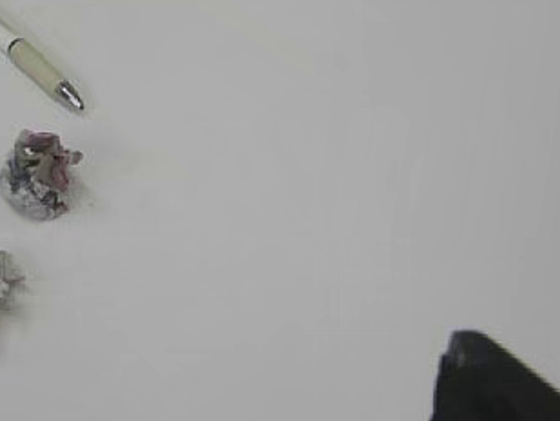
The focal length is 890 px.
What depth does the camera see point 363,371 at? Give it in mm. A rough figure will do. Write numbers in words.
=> Three hundred sixty-five millimetres.
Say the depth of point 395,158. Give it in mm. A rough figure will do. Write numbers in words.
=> Four hundred twenty-eight millimetres.
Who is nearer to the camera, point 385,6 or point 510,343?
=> Point 510,343.
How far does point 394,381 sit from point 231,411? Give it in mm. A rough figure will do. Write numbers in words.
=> Sixty-six millimetres.
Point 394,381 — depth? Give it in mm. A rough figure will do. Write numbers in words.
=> Three hundred sixty-three millimetres.
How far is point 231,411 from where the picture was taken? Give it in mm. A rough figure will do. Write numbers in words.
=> Three hundred fifty-one millimetres.
